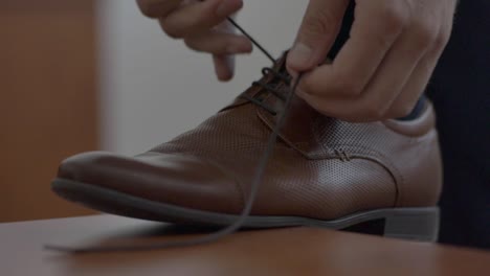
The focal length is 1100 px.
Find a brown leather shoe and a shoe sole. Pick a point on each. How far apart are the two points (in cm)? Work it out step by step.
Brown leather shoe: at (291, 178), depth: about 87.1 cm
Shoe sole: at (193, 216), depth: about 80.7 cm
Difference in the image plane: about 7.9 cm
Depth difference = 87.1 - 80.7 = 6.4 cm
Total distance = sqrt(difference in the image plane^2 + depth difference^2) = sqrt(7.9^2 + 6.4^2) = 10.2 cm
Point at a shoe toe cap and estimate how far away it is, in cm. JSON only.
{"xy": [158, 179], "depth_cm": 79.5}
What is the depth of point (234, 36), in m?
1.133
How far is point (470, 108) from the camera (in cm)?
111.6
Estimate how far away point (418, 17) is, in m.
0.815
